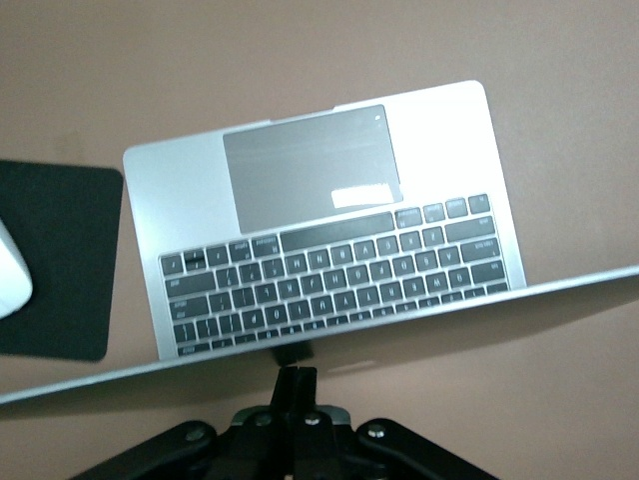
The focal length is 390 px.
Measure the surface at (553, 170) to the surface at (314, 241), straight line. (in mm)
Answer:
~208 millimetres
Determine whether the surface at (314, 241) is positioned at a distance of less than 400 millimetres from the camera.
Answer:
yes
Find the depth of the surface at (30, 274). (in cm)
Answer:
About 32.0 centimetres from the camera.
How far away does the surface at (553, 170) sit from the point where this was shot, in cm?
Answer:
Maybe 31.9 centimetres.
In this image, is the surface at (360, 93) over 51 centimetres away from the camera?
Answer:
no
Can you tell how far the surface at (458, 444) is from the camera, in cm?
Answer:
Somewhere near 31.1 centimetres.
